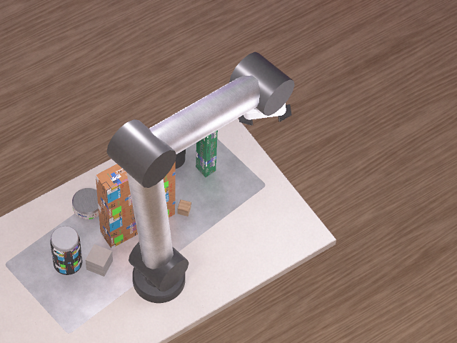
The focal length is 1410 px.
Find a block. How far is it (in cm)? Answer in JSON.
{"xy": [184, 208], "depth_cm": 381.4}
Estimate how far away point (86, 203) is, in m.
3.808
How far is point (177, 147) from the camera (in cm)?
317.5
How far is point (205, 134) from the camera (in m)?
3.230
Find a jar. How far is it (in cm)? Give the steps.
Position in the image: (66, 250)
Edge pixels: (51, 252), (80, 248)
Size in the image = sqrt((80 - 51)**2 + (252 - 248)**2) = 29 px
True size ~ 7.5 cm
Depth = focal length * true size / size in the image = 1410 * 7.5 / 29 = 364.7 cm
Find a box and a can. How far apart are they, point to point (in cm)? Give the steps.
Box: pixel (207, 154), depth ~ 381.3 cm
Can: pixel (86, 204), depth ~ 380.6 cm
Gap across the image ~ 35.4 cm
Depth gap = 381.3 - 380.6 = 0.7 cm
Straight-line distance = sqrt(gap across the image**2 + depth gap**2) = sqrt(35.4**2 + 0.7**2) = 35.4 cm
